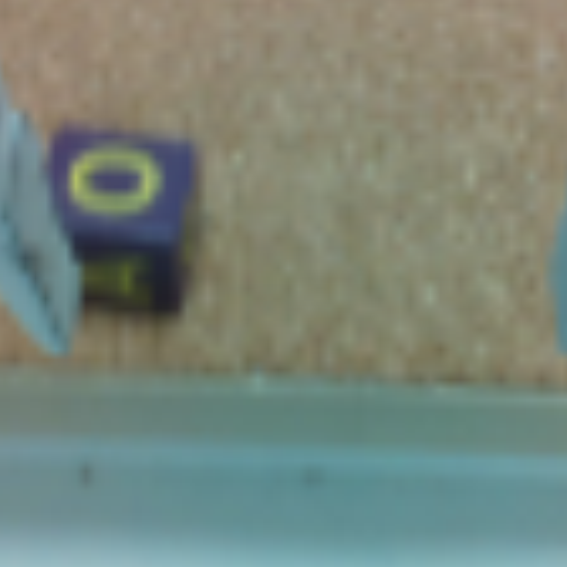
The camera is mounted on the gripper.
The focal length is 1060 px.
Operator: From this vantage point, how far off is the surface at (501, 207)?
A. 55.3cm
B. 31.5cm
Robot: B
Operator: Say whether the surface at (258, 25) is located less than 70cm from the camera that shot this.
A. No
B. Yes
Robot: B
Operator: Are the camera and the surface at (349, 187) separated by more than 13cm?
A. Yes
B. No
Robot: A
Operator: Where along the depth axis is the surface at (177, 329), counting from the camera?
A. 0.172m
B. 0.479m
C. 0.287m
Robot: C
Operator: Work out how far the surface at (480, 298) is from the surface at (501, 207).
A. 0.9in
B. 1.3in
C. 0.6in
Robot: B
